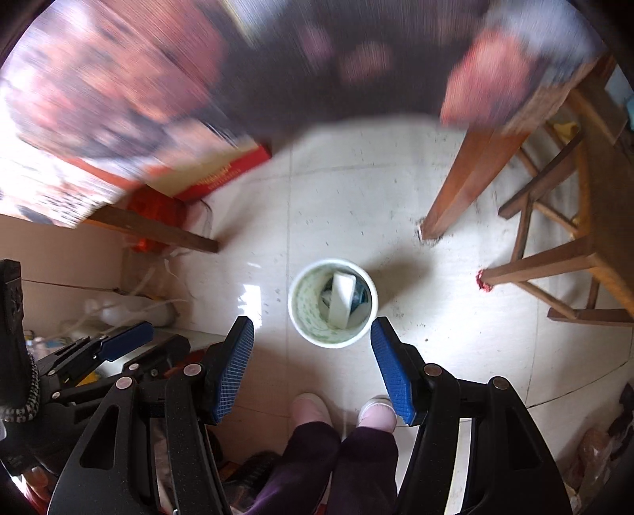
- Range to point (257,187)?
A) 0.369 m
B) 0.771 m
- B
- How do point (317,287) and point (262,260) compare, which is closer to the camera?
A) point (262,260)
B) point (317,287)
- B
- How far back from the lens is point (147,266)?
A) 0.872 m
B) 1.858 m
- A
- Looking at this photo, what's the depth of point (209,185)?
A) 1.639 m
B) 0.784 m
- B
